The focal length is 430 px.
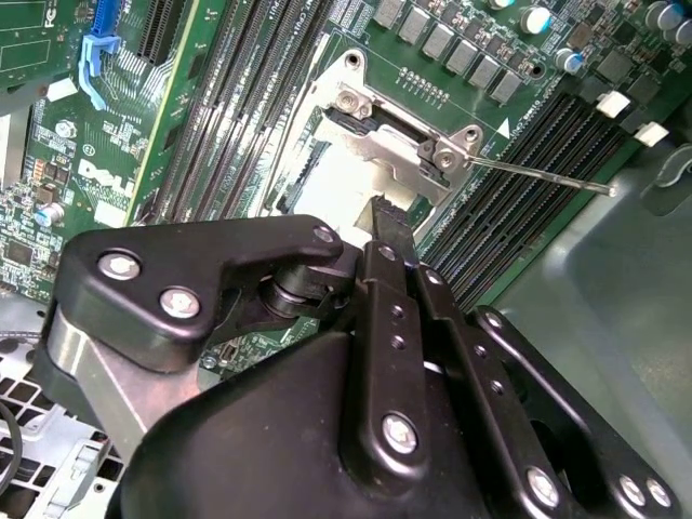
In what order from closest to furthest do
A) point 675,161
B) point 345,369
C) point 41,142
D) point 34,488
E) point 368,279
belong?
point 345,369
point 368,279
point 675,161
point 41,142
point 34,488

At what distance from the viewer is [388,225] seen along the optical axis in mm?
146

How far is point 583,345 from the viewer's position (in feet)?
0.531

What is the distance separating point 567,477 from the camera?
0.300 ft

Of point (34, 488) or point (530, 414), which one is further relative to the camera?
point (34, 488)

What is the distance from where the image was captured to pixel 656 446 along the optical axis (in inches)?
4.85

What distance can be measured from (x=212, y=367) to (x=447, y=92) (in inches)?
7.62

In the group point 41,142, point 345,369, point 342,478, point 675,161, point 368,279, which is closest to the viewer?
point 342,478

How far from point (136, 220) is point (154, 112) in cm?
4.5

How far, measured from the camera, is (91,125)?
17.8cm

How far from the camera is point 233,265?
0.088 m

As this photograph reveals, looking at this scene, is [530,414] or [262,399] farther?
[530,414]

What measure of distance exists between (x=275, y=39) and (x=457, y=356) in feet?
0.426

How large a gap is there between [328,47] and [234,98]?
0.137 feet

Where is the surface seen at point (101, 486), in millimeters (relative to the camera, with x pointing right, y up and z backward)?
(-116, -109, -201)

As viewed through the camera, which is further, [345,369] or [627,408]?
[627,408]

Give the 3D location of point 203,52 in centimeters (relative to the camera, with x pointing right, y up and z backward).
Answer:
(-5.0, 7.3, -15.1)

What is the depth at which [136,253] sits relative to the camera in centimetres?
7.6

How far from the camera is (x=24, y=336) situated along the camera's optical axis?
265mm

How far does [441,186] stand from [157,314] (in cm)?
12.8

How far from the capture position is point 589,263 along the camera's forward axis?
0.180 m

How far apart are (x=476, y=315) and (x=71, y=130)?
0.578 ft

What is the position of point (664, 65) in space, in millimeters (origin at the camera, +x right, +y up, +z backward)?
(119, 71, -157)
